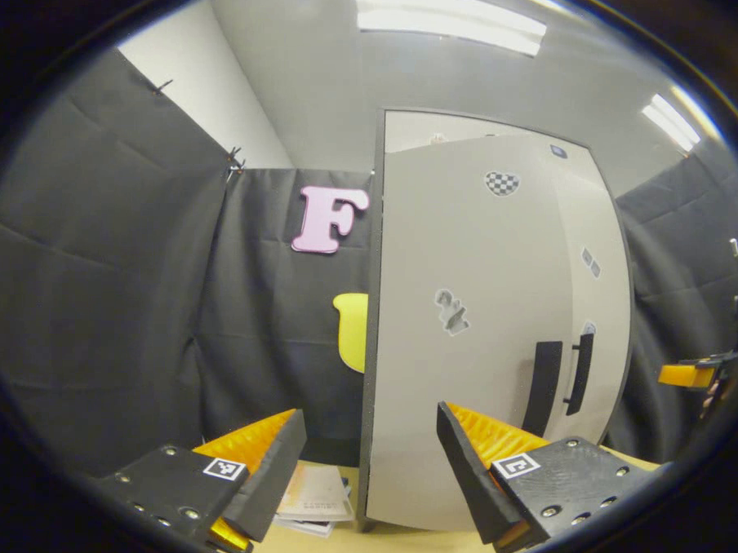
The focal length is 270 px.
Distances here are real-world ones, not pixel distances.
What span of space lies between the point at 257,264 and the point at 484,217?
0.793 m

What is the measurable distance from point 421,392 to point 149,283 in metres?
0.805

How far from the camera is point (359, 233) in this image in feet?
3.217

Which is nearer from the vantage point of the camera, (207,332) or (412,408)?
(412,408)

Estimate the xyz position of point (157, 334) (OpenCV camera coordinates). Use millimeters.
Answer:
(-651, 203, 589)

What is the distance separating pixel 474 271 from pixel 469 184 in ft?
0.548

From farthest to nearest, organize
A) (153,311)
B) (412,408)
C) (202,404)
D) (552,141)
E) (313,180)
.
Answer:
(313,180)
(202,404)
(153,311)
(552,141)
(412,408)

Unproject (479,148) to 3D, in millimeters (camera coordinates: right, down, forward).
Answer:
(206, -270, 397)

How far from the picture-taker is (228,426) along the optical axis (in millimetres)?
684

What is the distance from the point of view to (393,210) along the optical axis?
0.389 metres

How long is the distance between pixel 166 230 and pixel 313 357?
2.318ft

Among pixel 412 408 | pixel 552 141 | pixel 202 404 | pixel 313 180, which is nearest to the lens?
pixel 412 408

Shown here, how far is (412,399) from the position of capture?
327 mm

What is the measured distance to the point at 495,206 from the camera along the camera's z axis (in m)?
0.374

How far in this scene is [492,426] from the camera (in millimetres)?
96

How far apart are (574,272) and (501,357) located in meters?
0.208

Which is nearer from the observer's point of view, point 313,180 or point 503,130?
point 503,130

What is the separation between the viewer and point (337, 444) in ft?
2.422

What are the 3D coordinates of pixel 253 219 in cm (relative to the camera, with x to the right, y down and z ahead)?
(-46.2, -26.0, 95.2)

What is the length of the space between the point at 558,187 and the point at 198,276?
1.099 metres

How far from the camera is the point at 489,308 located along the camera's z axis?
0.343 m

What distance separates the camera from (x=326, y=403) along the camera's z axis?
779 millimetres

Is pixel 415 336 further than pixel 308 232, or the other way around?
pixel 308 232
